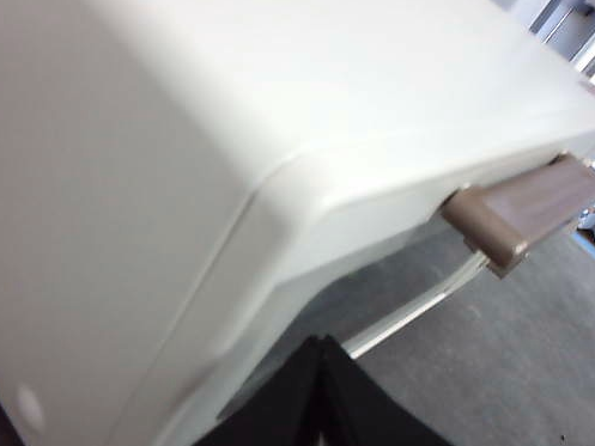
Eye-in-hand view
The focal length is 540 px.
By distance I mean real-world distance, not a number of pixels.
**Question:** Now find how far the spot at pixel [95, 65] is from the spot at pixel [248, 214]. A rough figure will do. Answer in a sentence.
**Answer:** Measured in 3D, the distance from the spot at pixel [248, 214] to the spot at pixel [95, 65] is 5 centimeters.

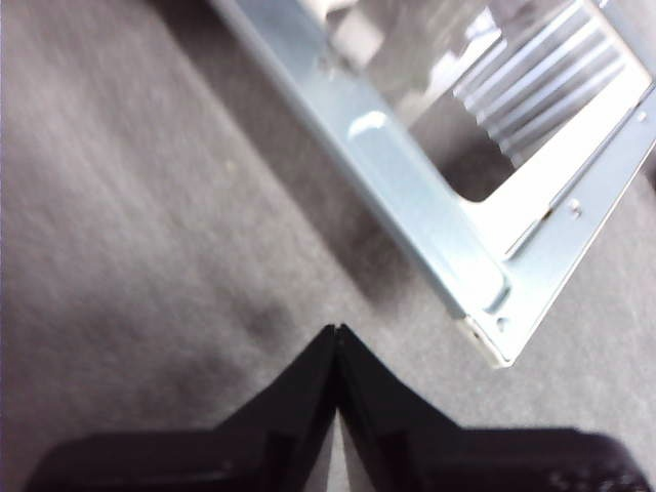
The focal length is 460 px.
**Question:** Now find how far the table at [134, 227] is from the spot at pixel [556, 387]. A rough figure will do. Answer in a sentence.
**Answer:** Measured in 3D, the distance from the spot at pixel [556, 387] to the table at [134, 227] is 19 centimeters.

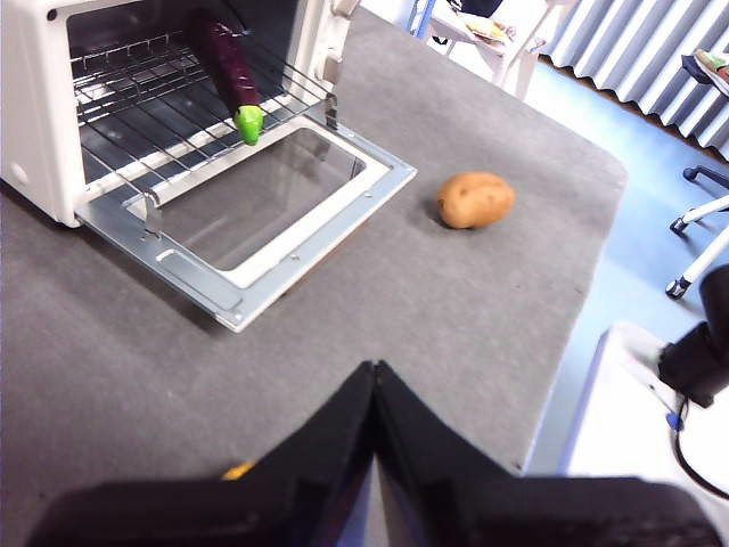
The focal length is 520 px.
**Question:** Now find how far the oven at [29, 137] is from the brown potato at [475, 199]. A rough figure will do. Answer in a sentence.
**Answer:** Measured in 3D, the distance from the brown potato at [475, 199] to the oven at [29, 137] is 40 centimeters.

